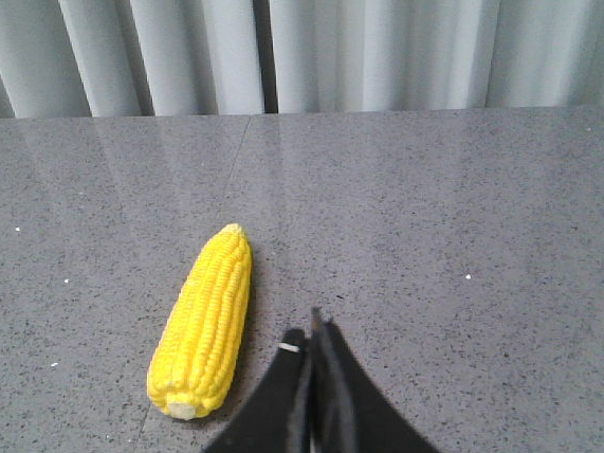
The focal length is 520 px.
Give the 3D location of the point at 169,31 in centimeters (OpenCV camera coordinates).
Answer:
(-16.8, -24.9, 66.8)

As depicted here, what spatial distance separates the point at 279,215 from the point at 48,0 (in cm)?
44.0

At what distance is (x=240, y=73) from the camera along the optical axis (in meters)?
0.687

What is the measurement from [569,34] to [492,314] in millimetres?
433

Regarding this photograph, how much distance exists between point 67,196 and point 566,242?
492 millimetres

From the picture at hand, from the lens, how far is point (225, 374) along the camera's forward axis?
12.64 inches

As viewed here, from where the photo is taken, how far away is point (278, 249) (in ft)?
1.528

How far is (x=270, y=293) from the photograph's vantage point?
0.420 metres

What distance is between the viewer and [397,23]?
65.2 cm

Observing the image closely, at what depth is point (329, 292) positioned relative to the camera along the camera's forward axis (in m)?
0.416

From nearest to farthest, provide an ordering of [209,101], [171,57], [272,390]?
1. [272,390]
2. [171,57]
3. [209,101]

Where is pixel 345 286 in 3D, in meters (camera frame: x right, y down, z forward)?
(0.035, 0.048, 0.422)

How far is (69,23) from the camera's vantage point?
65.7cm

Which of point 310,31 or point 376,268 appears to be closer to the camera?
point 376,268

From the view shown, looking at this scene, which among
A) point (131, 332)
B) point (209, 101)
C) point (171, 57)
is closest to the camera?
point (131, 332)

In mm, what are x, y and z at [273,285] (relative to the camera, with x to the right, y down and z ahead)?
(-23, 48, 428)

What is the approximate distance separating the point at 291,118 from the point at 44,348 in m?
0.425

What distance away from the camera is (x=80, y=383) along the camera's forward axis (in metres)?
0.356

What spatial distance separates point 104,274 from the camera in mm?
449

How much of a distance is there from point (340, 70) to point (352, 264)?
344mm

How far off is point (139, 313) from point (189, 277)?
0.063 m

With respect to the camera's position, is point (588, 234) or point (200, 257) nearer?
point (200, 257)

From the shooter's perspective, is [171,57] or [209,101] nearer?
[171,57]
